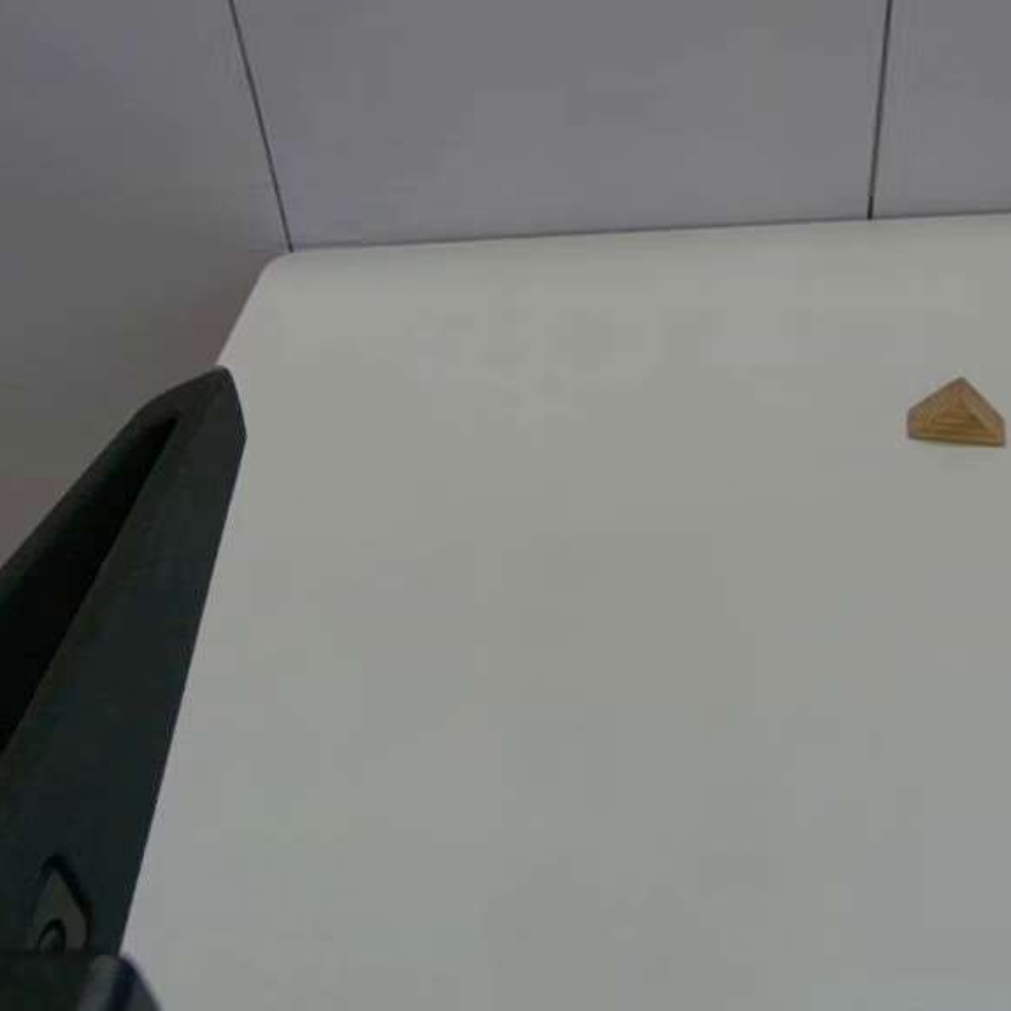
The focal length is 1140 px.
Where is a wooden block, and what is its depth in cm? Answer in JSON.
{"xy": [957, 420], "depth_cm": 57.1}
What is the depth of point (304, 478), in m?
0.572
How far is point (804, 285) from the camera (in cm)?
70.1
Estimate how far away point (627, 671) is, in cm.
46.4
